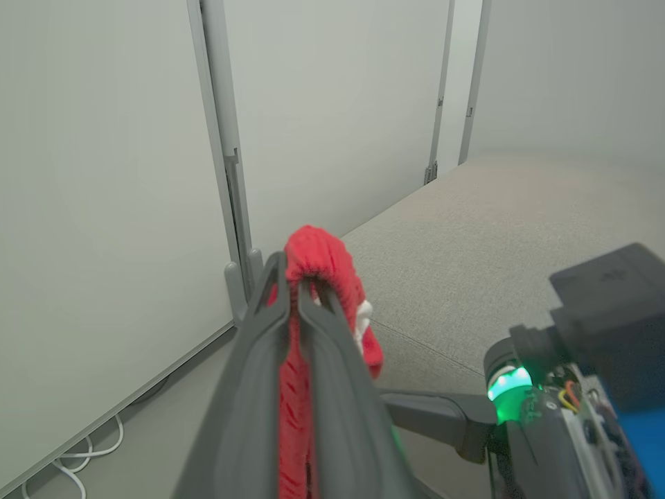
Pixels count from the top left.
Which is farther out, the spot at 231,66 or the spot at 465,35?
spot at 465,35
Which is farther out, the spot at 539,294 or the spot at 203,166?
spot at 203,166
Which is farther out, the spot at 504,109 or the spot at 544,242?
spot at 504,109
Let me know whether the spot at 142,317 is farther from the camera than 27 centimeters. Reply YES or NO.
YES
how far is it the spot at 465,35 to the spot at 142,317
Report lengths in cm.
142.6
